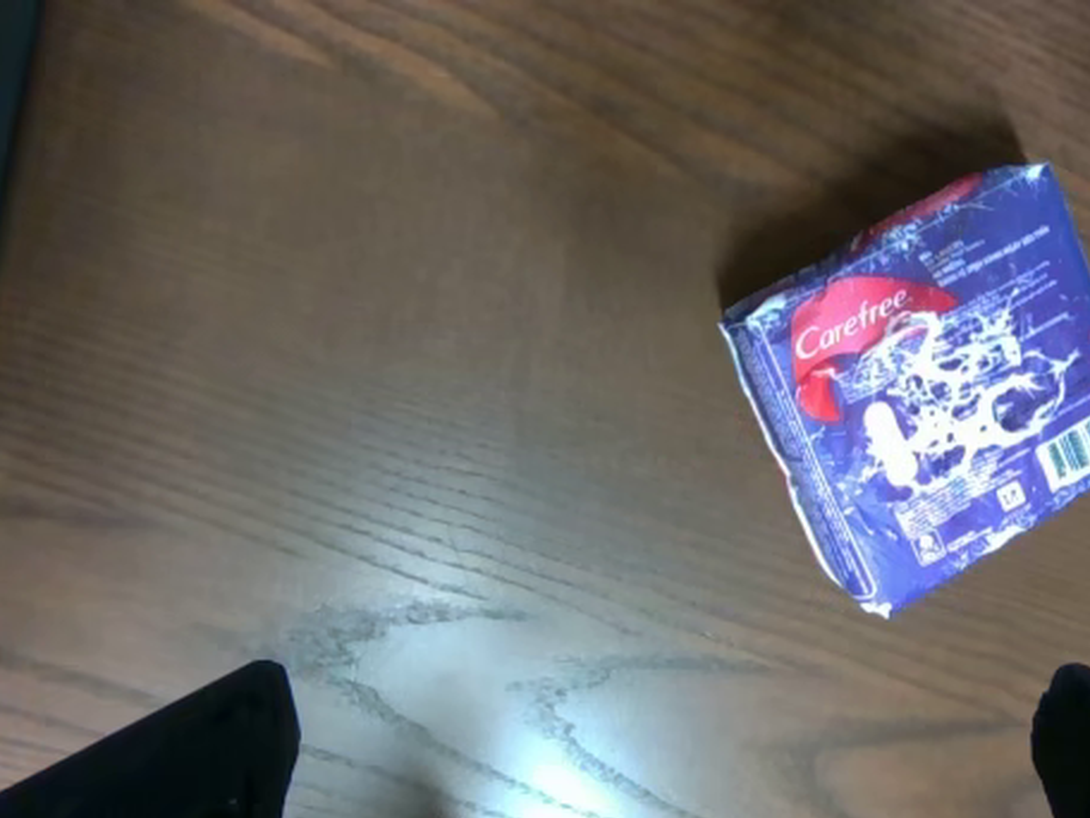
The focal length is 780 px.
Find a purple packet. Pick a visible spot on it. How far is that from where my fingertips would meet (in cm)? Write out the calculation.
Where the fingertips would meet: pixel (656, 707), depth ≈ 9.5 cm
Purple packet: pixel (940, 391), depth ≈ 26.2 cm
Ahead = object depth − fingertip depth = 26.2 − 9.5 = 16.7 cm
Right of the fingertips ≈ 9.4 cm
Down from the fingertips ≈ -4.8 cm
Total distance = √(ahead² + right² + down²) = √(16.7² + 9.4² + (-4.8)²) = 19.8 cm
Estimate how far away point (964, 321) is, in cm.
25.9
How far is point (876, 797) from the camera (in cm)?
34.1
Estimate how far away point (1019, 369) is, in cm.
26.5
